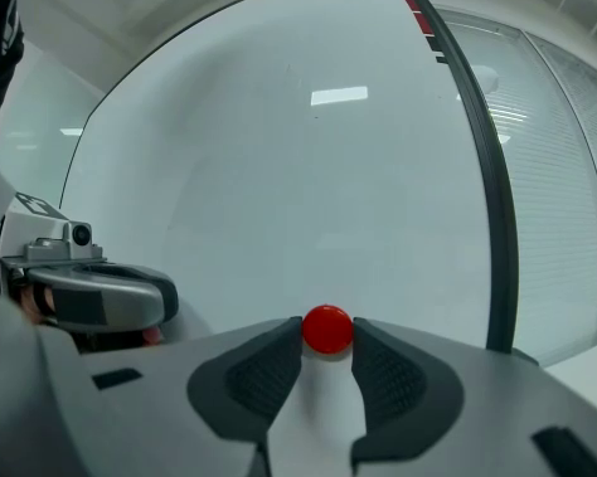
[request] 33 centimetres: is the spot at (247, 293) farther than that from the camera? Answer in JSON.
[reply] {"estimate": false}
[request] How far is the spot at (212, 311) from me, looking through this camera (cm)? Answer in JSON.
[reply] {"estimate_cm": 16.6}
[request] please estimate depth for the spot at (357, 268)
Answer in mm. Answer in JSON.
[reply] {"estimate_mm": 130}
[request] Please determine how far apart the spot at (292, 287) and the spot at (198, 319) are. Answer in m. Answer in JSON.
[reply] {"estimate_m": 0.105}
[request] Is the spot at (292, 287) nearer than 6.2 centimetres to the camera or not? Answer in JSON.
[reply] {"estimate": false}
